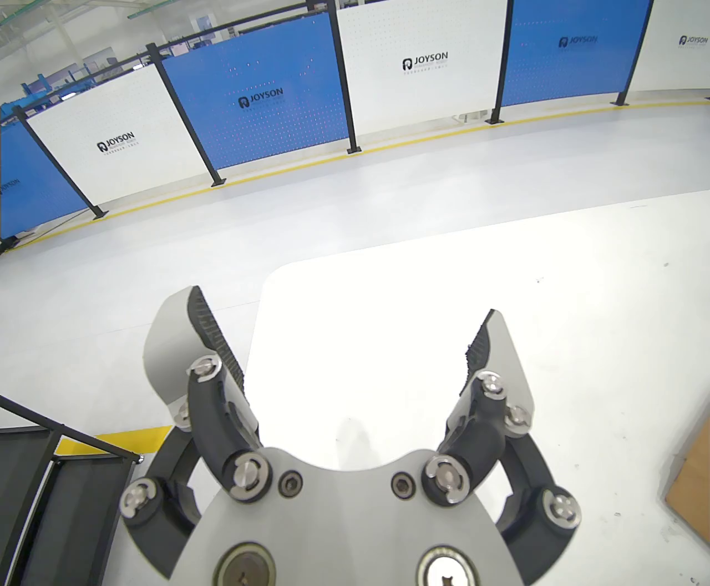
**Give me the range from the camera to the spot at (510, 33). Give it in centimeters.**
194.8 cm.

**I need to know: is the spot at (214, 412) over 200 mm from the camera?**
No.

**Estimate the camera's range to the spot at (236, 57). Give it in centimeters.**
193.3 cm.

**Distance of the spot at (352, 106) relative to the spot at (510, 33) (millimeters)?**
1396 mm.

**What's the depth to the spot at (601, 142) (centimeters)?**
190.0 cm.

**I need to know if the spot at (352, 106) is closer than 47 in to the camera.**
No.

